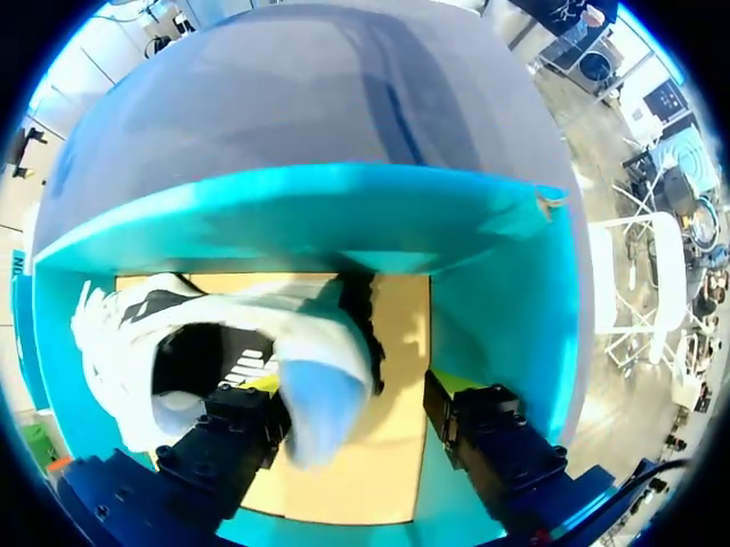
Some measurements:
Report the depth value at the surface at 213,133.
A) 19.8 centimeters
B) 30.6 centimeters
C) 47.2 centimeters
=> A
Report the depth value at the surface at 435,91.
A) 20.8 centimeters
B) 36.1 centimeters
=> A
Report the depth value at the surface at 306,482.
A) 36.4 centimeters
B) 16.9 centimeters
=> B
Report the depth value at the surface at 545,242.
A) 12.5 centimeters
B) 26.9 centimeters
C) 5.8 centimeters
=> C
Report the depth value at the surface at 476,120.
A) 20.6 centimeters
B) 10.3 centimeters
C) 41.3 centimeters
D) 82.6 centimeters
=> A
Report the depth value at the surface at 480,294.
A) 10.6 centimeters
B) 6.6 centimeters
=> A
